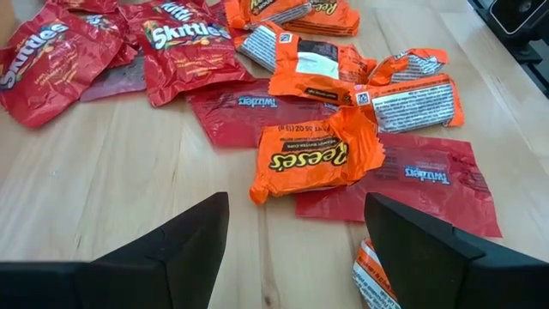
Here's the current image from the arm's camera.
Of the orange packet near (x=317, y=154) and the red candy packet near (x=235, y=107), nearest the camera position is the orange packet.
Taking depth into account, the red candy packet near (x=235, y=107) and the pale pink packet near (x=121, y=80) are 3 inches apart.
